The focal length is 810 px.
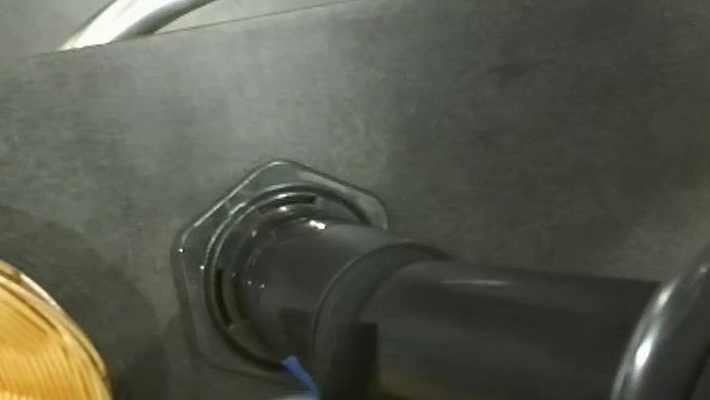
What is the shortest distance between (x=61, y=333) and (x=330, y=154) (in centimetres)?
14.0

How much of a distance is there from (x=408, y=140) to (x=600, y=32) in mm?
125

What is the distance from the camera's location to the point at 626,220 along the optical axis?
0.436 metres

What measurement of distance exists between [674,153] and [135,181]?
0.288 metres

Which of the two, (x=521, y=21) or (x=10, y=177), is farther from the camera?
(x=521, y=21)

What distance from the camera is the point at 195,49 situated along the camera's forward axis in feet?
1.146

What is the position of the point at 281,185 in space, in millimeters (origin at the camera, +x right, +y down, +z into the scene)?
(-31, -6, 356)

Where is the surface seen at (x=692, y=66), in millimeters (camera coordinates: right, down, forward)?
(191, -76, 446)

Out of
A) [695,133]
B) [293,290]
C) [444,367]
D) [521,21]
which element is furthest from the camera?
[695,133]

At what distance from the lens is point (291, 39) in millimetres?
363

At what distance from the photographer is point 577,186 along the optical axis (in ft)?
1.387

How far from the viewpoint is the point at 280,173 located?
359 mm

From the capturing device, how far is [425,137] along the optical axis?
389 millimetres

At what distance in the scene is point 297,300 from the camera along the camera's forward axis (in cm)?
27.7

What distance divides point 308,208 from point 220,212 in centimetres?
3.6

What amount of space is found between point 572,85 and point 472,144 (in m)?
0.067

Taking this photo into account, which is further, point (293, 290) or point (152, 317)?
point (152, 317)

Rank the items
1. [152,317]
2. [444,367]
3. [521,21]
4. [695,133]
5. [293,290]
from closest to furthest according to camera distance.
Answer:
[444,367]
[293,290]
[152,317]
[521,21]
[695,133]

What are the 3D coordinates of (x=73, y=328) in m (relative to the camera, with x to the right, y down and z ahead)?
(-0.095, 0.044, 0.285)

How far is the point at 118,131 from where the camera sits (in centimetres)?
34.0

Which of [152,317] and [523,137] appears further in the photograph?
[523,137]

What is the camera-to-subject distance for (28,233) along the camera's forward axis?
0.330 meters

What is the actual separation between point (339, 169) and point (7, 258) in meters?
0.139
